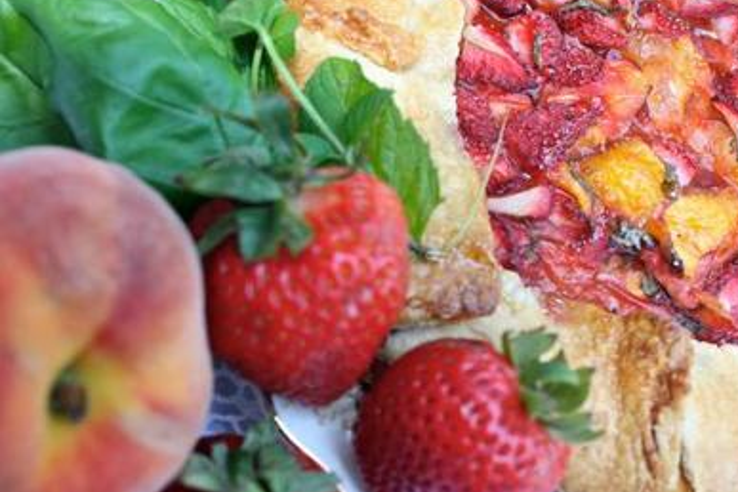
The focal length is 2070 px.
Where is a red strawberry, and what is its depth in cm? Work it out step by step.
Position in the image: (315, 294)
Edges: (245, 376), (397, 197)
Apparent size = sqrt((397 - 245)**2 + (376 - 197)**2) = 235 px
Actual size ~ 4.2 cm
Distance from the camera = focal length * actual size / apparent size = 2070 * 4.2 / 235 = 37.0 cm
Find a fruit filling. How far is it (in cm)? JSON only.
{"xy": [656, 123], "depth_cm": 48.1}
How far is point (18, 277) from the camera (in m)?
0.34
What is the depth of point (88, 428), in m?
0.35
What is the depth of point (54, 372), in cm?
34.5
